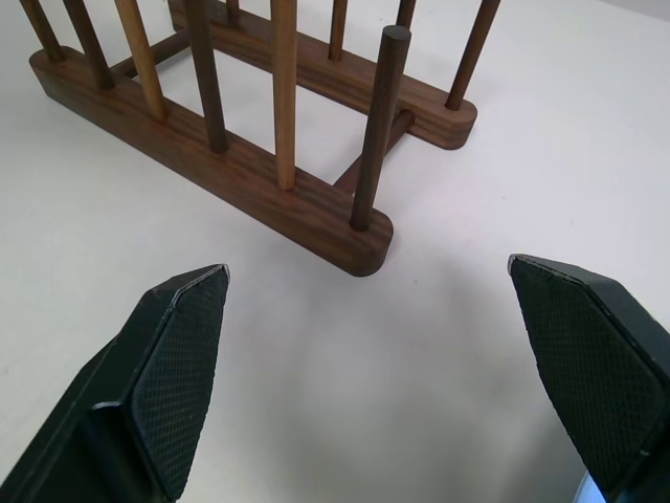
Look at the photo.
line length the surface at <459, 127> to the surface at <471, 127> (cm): 1.3
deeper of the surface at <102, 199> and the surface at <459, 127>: surface at <459, 127>
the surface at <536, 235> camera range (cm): 18.9
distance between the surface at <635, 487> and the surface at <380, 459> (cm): 7.9
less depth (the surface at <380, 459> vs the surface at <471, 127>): surface at <380, 459>
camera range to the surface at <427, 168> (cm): 21.3
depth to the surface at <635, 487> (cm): 6.4
